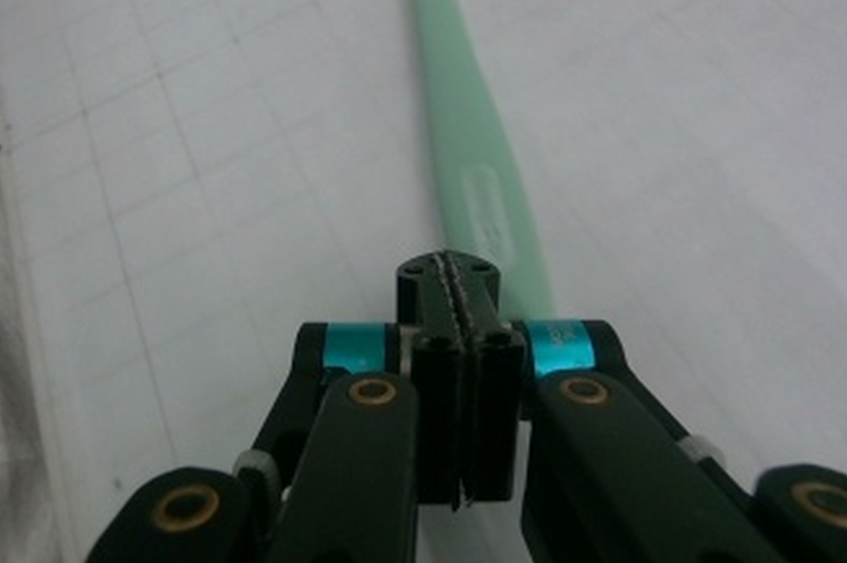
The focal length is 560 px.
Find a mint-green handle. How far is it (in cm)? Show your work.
Position in the image: (479, 184)
Edge pixels: (436, 166), (507, 145)
Span in pixels = √((507 - 436)² + (166 - 145)²) = 74 px
Real span ≈ 1.7 cm
Depth = focal length · real span / span in pixels = 560 · 1.7 / 74 = 12.9 cm
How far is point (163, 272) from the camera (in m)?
0.130
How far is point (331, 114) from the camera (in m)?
0.140
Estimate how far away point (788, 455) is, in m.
0.092
